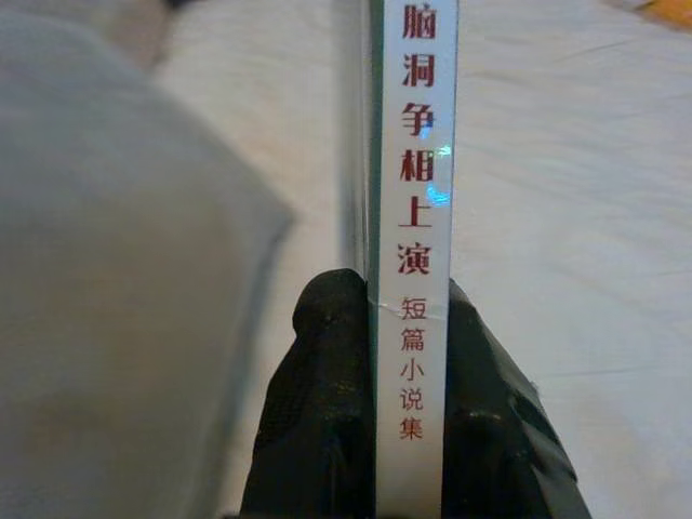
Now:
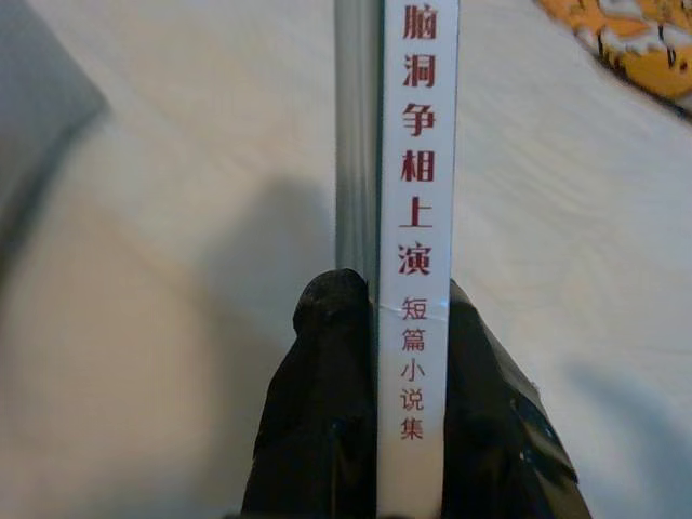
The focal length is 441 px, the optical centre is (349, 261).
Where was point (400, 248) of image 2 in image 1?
moved
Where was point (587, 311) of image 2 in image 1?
out of view
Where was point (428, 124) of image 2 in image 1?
moved
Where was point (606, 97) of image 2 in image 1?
out of view
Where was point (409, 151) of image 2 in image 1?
moved
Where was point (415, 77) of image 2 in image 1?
moved
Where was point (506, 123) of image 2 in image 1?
[628, 142]
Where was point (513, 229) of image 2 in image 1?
[641, 236]
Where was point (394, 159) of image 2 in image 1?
moved
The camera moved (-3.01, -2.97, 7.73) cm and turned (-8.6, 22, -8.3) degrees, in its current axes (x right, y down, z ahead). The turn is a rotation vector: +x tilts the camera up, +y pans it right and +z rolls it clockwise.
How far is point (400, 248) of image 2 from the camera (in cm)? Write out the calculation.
Same point in image 1: it moved, so can't triangulate
Depth by eye ≈ 6.2 cm
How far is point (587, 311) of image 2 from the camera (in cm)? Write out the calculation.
Same point in image 1: out of view, so can't triangulate
Depth by eye ≈ 30.0 cm
